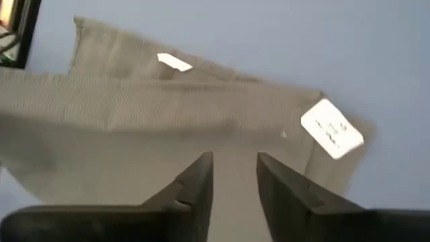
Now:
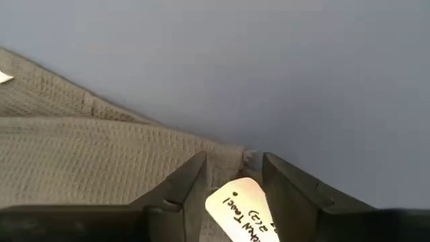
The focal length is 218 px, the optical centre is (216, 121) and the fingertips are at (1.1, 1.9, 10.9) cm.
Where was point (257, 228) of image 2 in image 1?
[333, 134]
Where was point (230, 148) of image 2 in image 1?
[313, 91]
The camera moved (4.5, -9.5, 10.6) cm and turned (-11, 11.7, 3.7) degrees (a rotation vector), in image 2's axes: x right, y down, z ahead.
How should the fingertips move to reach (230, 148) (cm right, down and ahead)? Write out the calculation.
In image 1: (313, 91)
Lens distortion: small
Without the rotation = (313, 91) rotated by (11, -11.7, -3.7) degrees = (263, 45)
Parallax in y = 45 - 148 = -103 px
Pixels from centre = 45 - 121 = -76 px
Depth = (focal length · move down - pixels from centre · move ahead) / parallax = (218 · (-9.5) - (-76) · 10.6) / (-103) = (-2071 - (-805.6)) / (-103) = -1265.4 / (-103) = 12.3 cm
Right of the camera = (x - centre x) · depth / focal length = (230 - 216) · 12.3 / 218 = 0.8 cm
Down from the camera = (y - centre y) · depth / focal length = (148 - 121) · 12.3 / 218 = 1.5 cm
From the fingertips = (right, down, depth) - fingertips = (0.8, 1.5, 12.3) - (1.1, 1.9, 10.9) = (-0.3, -0.4, 1.4) cm
Between the fingers? maybe
